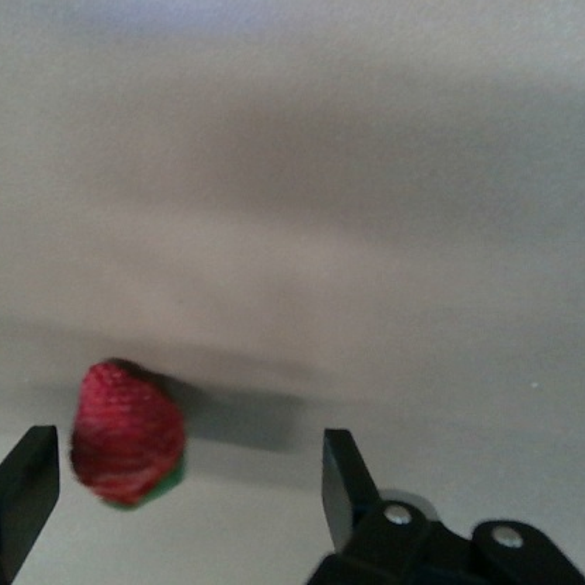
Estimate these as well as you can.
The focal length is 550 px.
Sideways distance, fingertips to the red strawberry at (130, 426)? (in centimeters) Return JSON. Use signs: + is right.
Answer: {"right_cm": -1.6}
